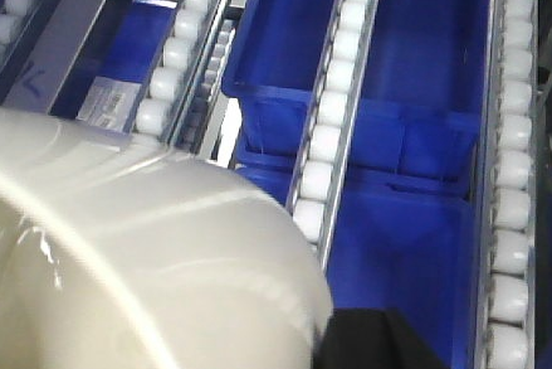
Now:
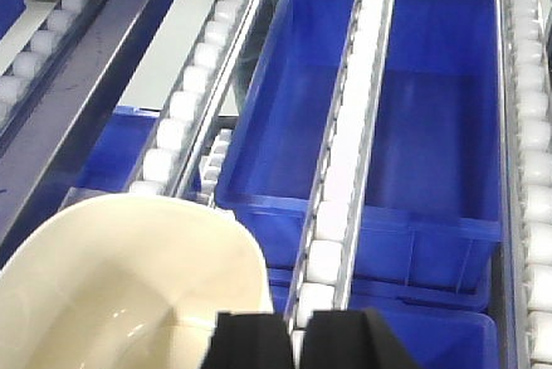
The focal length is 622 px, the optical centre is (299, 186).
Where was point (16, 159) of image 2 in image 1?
[51, 43]
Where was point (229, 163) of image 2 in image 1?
[235, 53]
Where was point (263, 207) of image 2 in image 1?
[267, 96]
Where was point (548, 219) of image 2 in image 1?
[521, 111]
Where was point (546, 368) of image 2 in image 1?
[504, 233]
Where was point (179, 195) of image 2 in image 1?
[195, 83]
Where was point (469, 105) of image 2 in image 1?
[466, 2]
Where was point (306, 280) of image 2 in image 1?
[308, 158]
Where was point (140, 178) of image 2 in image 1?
[161, 64]
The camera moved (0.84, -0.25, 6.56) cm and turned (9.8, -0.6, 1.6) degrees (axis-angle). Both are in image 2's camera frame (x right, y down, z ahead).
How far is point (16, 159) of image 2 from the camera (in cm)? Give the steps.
Same point in image 1: (51, 43)
Lens distortion: small
Without the rotation = (51, 43) rotated by (-9.8, 0.6, -1.6) degrees = (62, 159)
Disparity in x = 62 - 16 = 46 px
Pixels from centre = 62 - 299 = -237 px
Depth = (focal length · move right - pixels from centre · move ahead) / disparity = (622 · 0.84 - (-237) · 6.56) / 46 = (522.48 - (-1554.72)) / 46 = 2077.2 / 46 = 45.2 cm
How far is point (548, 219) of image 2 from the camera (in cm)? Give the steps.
Same point in image 1: (521, 111)
Lens distortion: small
Without the rotation = (521, 111) rotated by (-9.8, 0.6, -1.6) degrees = (526, 211)
Disparity in x = 526 - 548 = -22 px
Pixels from centre = 526 - 299 = 227 px
Depth = (focal length · move right - pixels from centre · move ahead) / disparity = (622 · 0.84 - 227 · 6.56) / (-22) = (522.48 - 1489.12) / (-22) = -966.64 / (-22) = 43.9 cm
